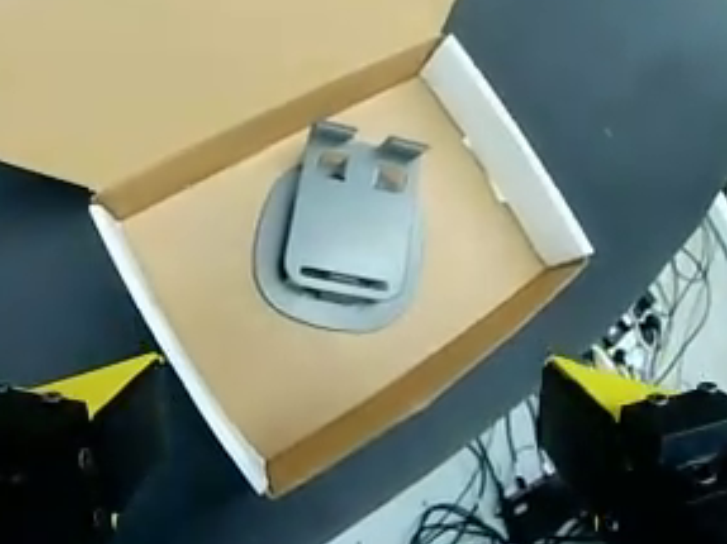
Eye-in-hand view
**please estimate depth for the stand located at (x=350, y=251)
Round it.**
25 cm

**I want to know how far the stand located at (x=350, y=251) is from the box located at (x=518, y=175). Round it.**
10 cm

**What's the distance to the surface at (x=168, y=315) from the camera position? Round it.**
24 cm

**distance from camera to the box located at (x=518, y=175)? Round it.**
27 cm

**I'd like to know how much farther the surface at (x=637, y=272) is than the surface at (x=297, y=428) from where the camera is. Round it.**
7 cm

